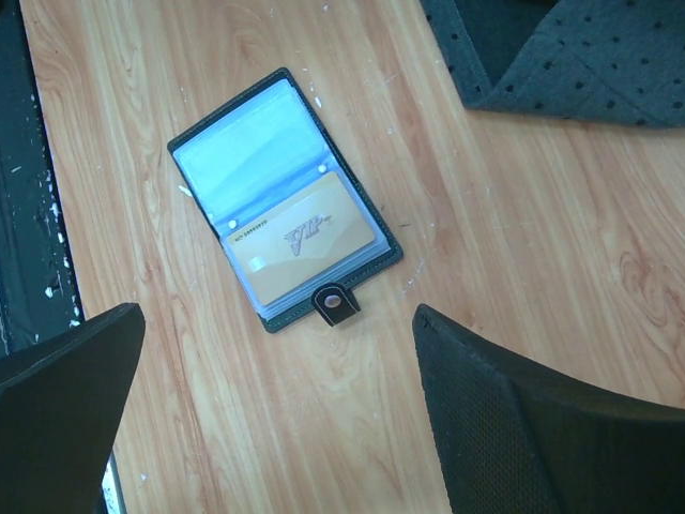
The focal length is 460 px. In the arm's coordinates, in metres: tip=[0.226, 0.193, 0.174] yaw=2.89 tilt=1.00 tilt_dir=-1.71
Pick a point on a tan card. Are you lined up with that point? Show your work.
Tan card: at (306, 235)
Going straight down, the gripper lands at: (319, 314)
Gap right in the image ~ -0.010 m
Gap up in the image ~ 0.051 m
Image right, in the arm's axes = (cos(yaw), sin(yaw)) = (cos(2.89), sin(2.89)) = (-0.969, 0.249)
Image up, in the arm's axes = (-sin(yaw), cos(yaw)) = (-0.249, -0.969)
Move = gap right * image right + gap up * image up = -0.010 * (-0.969, 0.249) + 0.051 * (-0.249, -0.969) = (-0.003, -0.052) m
Target = tip + move = (0.226, 0.193) + (-0.003, -0.052) = (0.223, 0.141) m
Distance to move = sqrt((-0.003)**2 + (-0.052)**2) = 0.052 m
Lined up (within 0.02 m)? 0.052 >= 0.02, so no
